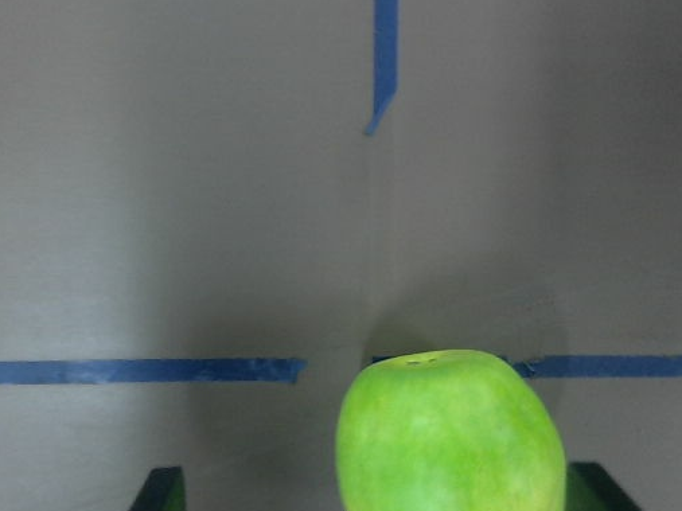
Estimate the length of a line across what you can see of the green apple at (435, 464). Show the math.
Actual span ≈ 7.7 cm
Endpoints: (338, 478), (561, 446)
Apparent span = √((561 − 338)² + (478 − 446)²) = 225 px
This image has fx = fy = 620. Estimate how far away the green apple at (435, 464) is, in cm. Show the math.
Depth = focal length × actual span ÷ apparent span = 620 × 7.7 ÷ 225 = 21.2 cm
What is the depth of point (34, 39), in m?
0.251
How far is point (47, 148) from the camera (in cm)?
25.6
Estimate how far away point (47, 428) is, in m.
0.266
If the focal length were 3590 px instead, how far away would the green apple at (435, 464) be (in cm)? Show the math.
Depth = focal length × actual span ÷ apparent span = 3590 × 7.7 ÷ 225 = 122.9 cm
